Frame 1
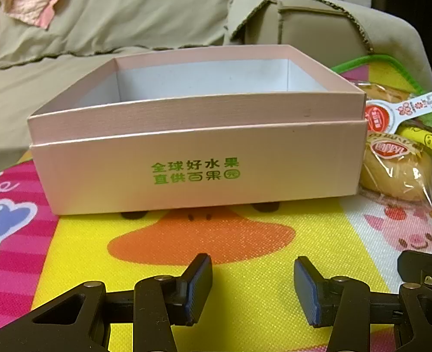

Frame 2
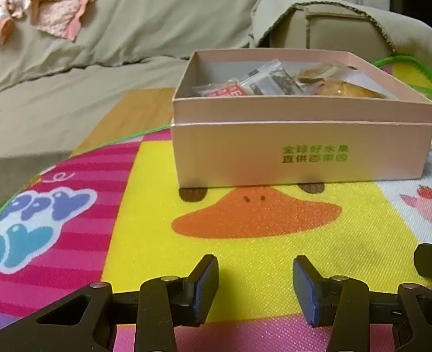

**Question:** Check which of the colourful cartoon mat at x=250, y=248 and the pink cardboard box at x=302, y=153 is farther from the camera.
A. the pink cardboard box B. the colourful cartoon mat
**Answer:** A

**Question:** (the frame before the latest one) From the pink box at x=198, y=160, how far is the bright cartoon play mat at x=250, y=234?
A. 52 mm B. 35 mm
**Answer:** A

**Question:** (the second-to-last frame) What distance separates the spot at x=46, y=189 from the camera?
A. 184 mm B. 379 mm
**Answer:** A

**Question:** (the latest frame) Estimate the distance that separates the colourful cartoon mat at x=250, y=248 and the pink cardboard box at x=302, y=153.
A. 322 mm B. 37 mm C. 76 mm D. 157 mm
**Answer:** C

